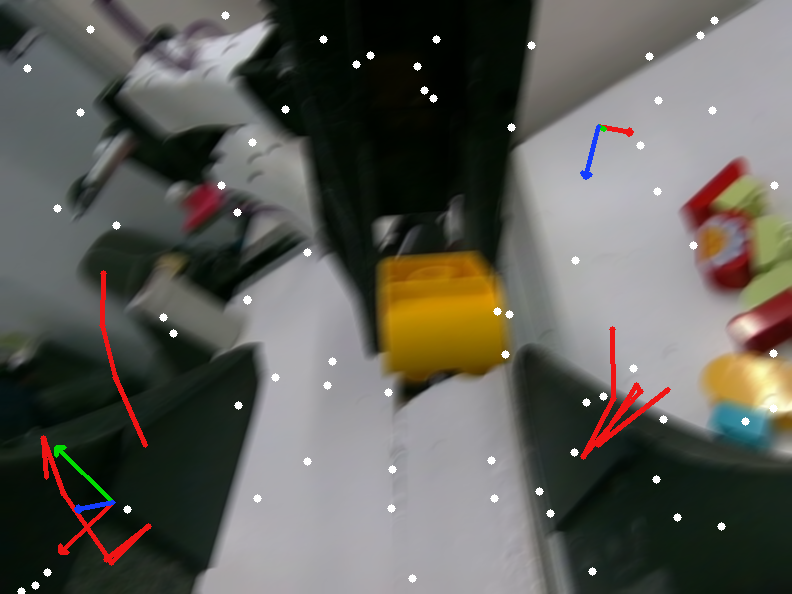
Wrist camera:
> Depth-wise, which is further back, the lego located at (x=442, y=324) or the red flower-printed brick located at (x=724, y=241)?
Probably the red flower-printed brick.
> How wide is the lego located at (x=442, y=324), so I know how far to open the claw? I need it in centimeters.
Somewhere near 3.1 centimeters.
